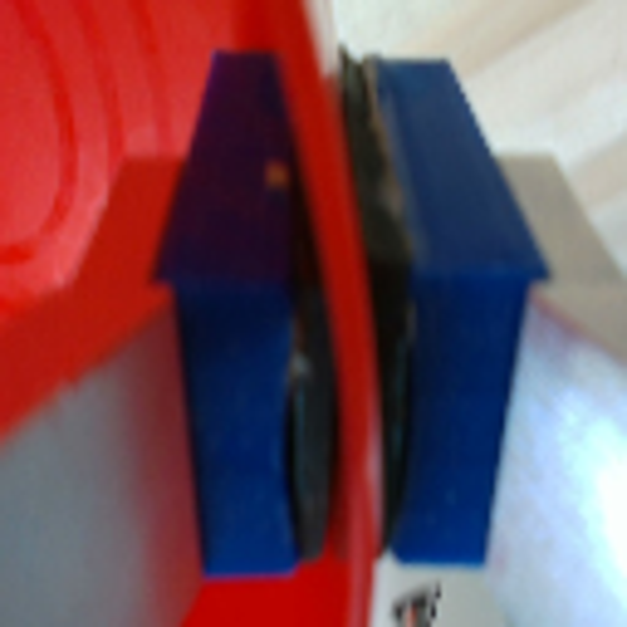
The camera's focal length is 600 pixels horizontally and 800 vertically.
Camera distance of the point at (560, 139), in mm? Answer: 373mm
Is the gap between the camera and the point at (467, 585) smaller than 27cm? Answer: no
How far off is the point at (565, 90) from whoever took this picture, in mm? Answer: 358mm
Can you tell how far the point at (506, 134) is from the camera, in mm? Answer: 371mm
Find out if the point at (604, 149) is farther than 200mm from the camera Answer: yes
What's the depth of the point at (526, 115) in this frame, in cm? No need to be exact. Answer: 37cm
